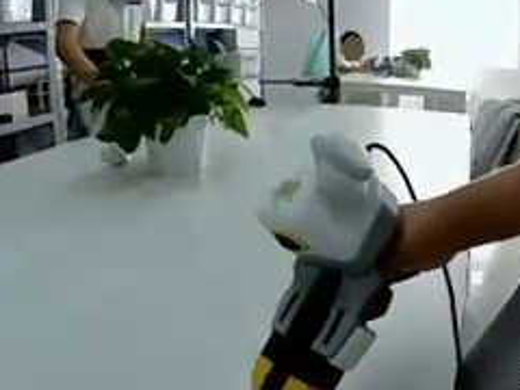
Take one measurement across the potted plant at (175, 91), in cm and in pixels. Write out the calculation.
Actual size: about 23.8 cm
Edges: (147, 145), (199, 47)
Size in the image = sqrt((199 - 147)^2 + (145 - 47)^2) = 111 px
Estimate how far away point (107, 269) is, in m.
0.573
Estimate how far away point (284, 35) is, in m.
5.630
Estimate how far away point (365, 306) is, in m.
0.289
